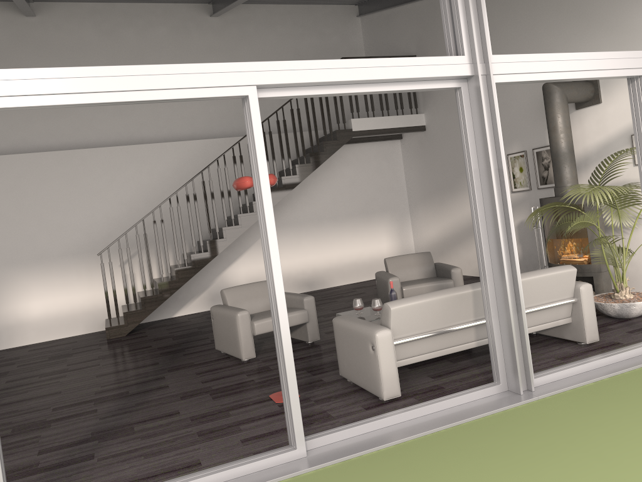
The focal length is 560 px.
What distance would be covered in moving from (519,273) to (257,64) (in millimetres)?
2260

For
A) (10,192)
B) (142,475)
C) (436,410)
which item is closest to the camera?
(142,475)

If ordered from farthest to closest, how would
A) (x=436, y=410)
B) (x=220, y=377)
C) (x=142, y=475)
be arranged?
(x=220, y=377) → (x=436, y=410) → (x=142, y=475)

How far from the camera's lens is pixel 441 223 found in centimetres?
1028

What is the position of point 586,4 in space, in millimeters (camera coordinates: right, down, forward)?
(3221, -2611, 6741)

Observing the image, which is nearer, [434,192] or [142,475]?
[142,475]

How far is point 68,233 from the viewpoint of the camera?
9003mm

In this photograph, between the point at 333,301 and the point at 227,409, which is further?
the point at 333,301

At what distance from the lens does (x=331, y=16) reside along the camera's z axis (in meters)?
11.9

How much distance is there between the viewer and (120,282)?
30.4 feet

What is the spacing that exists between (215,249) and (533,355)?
547 cm

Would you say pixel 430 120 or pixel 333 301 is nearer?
pixel 333 301

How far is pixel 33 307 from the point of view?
8782 mm

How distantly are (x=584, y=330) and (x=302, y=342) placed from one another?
2.95 m

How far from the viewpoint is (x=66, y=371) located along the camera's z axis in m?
6.47

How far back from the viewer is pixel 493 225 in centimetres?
382

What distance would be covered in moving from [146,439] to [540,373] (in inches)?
113

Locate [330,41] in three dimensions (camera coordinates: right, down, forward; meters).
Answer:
(0.19, -3.81, 11.89)

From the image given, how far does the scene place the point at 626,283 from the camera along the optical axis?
5.55m

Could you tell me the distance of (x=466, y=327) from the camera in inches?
170

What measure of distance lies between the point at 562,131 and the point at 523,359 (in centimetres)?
369

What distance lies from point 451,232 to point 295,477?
7.45 meters

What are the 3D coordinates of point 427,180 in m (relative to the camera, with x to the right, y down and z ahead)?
(2.02, -0.74, 10.50)
